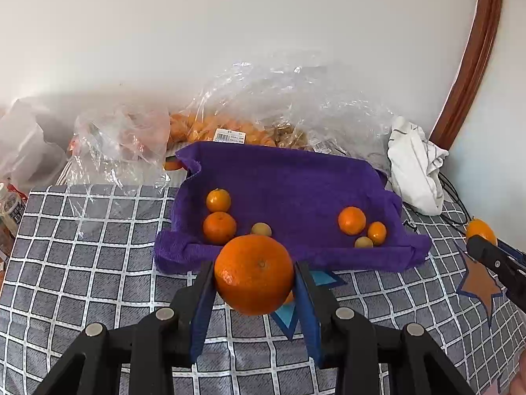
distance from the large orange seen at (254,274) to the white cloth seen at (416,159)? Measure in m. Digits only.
0.46

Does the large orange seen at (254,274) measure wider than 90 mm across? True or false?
false

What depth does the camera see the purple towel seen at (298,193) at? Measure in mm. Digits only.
389

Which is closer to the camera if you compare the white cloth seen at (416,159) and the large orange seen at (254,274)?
large orange

